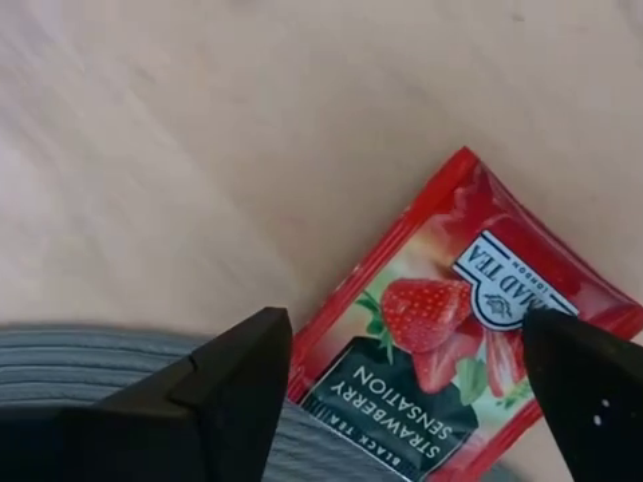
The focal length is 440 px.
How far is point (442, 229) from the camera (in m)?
0.09
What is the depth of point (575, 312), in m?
0.10
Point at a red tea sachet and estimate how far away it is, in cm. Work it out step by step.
Location: (461, 339)
Endpoints: (362, 448), (554, 235)
Span in pixels = sqrt((554 - 362)**2 + (448 - 235)**2) = 287 px
True span ~ 6.6 cm
Depth = focal length * true span / span in pixels = 440 * 6.6 / 287 = 10.1 cm
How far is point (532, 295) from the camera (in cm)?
9.5
